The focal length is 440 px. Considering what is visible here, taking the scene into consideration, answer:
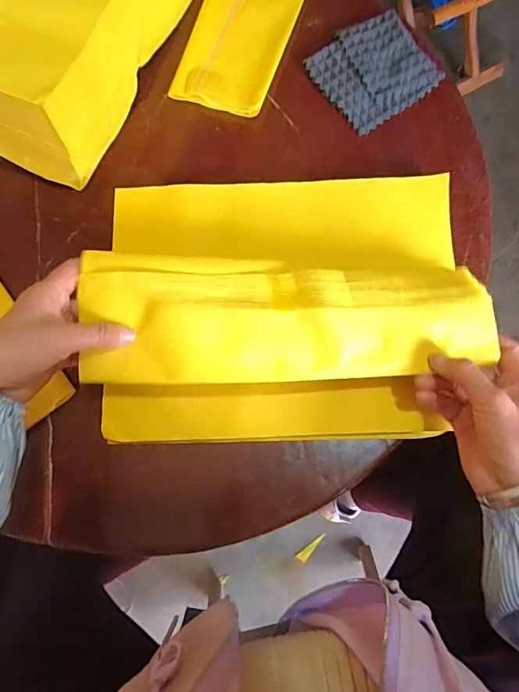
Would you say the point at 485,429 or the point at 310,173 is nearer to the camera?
the point at 485,429

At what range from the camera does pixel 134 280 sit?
364 mm

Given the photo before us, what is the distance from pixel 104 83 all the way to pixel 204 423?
35.2 cm

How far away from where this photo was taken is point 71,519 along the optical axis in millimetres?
424

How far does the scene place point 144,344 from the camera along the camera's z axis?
0.36 m

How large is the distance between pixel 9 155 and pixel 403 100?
1.490 ft

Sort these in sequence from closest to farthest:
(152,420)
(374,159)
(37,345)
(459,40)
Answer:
(37,345), (152,420), (374,159), (459,40)

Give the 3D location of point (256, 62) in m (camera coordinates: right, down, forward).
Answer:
(-0.003, -0.332, 0.510)

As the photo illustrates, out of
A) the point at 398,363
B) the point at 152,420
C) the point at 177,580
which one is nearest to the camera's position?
the point at 398,363

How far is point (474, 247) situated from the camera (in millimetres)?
475

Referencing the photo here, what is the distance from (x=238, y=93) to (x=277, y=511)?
1.530 feet

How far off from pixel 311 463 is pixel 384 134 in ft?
1.25

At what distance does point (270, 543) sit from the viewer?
0.87 m

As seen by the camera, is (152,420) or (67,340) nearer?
(67,340)

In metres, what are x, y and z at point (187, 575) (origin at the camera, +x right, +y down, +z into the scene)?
(-0.142, 0.455, 0.867)

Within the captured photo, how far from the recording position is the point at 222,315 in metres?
0.36

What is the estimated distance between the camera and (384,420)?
42.5cm

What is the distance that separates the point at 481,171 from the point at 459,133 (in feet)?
0.18

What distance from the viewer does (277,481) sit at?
0.43m

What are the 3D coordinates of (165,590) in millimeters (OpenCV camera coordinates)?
(-186, 485, 864)

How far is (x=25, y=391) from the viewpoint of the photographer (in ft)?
1.08

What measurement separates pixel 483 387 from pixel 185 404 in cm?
26.2

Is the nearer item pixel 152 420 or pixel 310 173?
pixel 152 420
